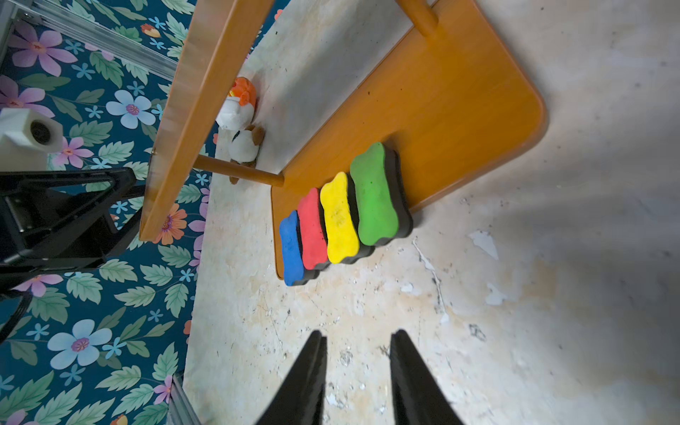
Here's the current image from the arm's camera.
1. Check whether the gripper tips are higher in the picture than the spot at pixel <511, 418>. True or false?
true
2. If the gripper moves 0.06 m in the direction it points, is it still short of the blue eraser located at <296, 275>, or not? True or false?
true
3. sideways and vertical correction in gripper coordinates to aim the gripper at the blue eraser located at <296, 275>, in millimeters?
54 to the left and 71 down
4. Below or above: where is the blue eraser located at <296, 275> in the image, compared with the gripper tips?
above
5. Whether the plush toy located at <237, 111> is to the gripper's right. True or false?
false
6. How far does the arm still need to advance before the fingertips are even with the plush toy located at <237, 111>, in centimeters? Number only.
38.9
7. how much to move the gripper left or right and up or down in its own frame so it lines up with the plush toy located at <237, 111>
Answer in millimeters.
207 to the left and 41 up
